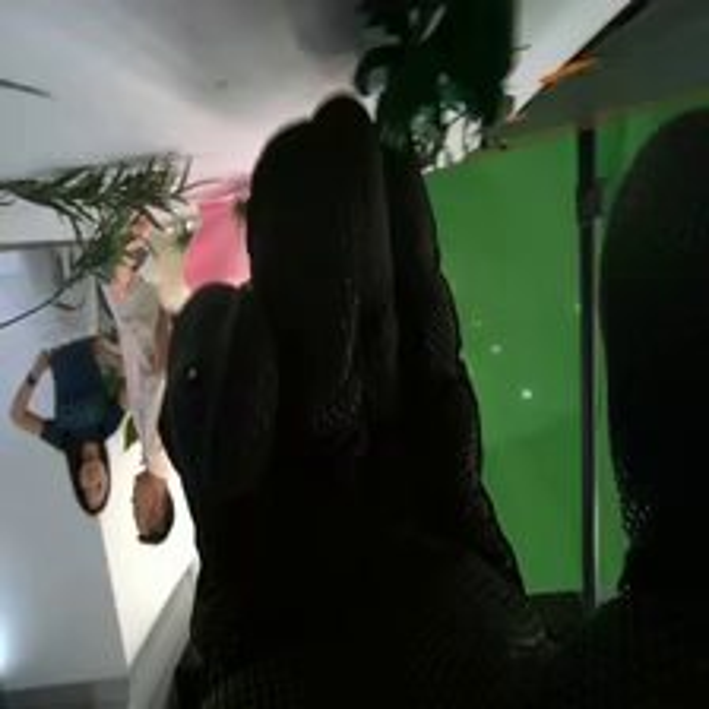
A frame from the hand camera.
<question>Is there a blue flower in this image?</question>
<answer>No.</answer>
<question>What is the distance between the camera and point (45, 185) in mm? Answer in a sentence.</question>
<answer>The camera is 119 millimetres from point (45, 185).</answer>
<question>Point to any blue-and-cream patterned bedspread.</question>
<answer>I can't see the blue-and-cream patterned bedspread here.</answer>
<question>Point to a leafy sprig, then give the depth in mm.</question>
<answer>(99, 204), 127 millimetres</answer>
